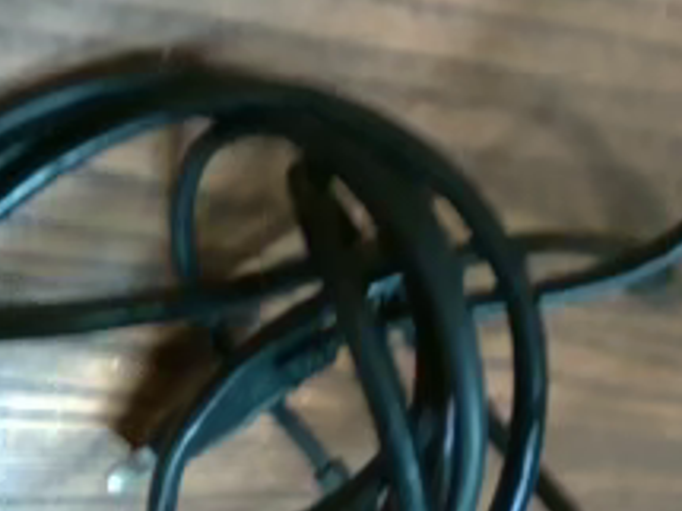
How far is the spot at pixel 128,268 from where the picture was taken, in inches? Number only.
7
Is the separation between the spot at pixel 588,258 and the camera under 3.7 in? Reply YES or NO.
NO
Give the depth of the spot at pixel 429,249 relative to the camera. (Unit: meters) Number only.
0.15
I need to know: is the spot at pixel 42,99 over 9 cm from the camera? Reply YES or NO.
YES
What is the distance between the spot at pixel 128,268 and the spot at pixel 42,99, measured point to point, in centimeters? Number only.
3
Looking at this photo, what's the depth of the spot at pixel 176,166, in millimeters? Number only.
171
